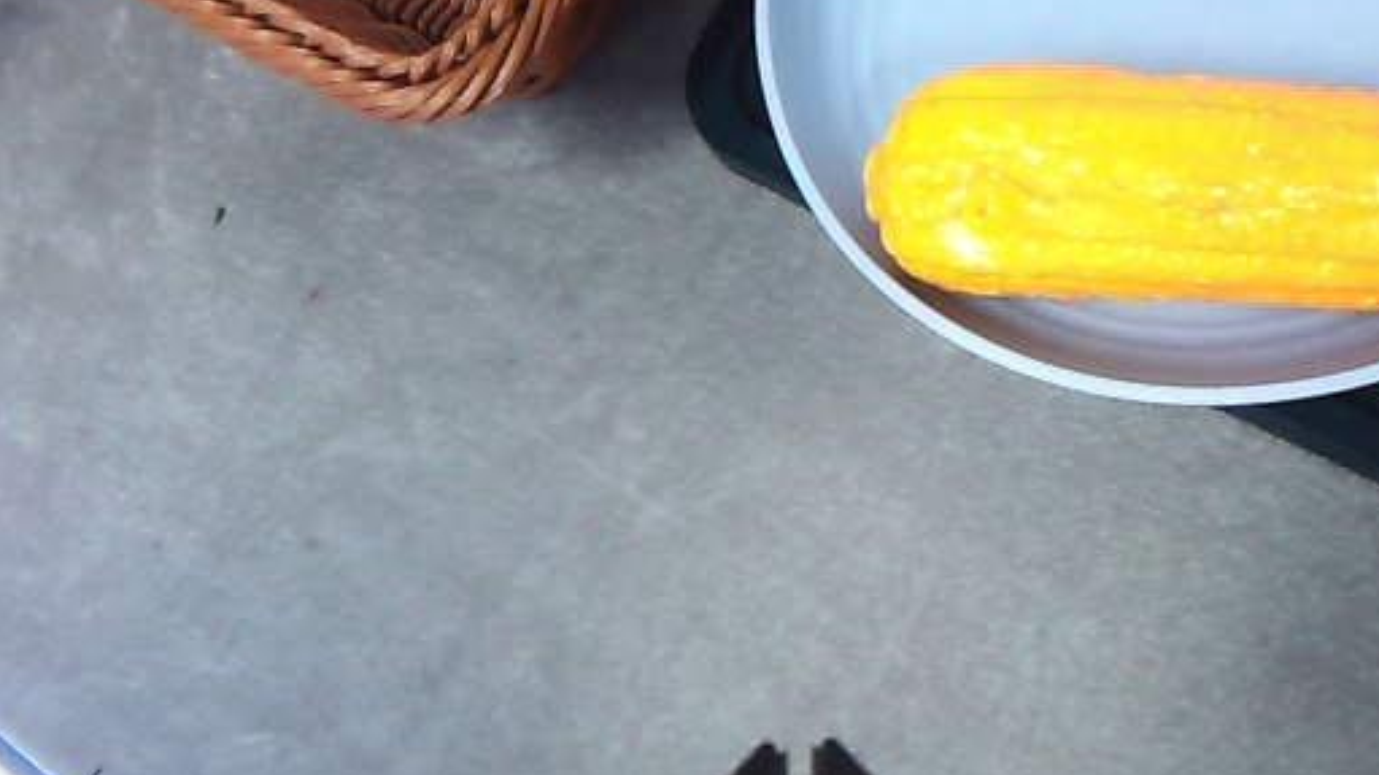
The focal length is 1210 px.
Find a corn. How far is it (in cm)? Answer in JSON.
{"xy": [1021, 179], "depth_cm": 24.3}
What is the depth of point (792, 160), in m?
0.276
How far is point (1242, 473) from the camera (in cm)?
26.7
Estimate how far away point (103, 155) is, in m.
0.374
